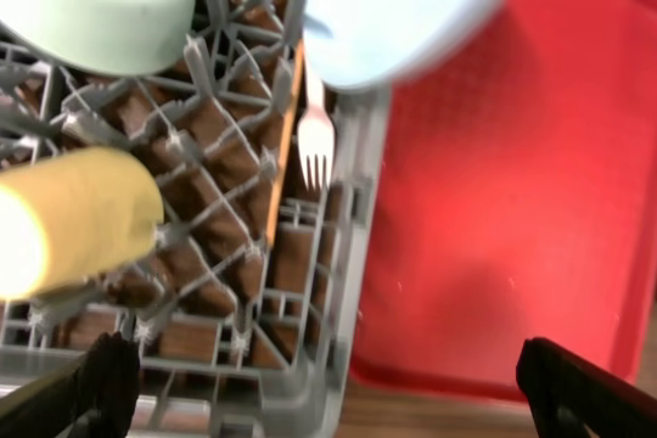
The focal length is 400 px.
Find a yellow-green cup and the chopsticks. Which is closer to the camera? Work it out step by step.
Yellow-green cup: pixel (52, 237), depth ≈ 17.8 cm
Chopsticks: pixel (288, 135), depth ≈ 29.0 cm
Compare the depths: 17.8 < 29.0
Closer to the camera: yellow-green cup
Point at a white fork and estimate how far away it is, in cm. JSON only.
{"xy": [315, 135], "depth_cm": 27.8}
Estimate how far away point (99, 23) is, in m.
0.195
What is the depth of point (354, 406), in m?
0.331
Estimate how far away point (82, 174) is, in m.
0.205
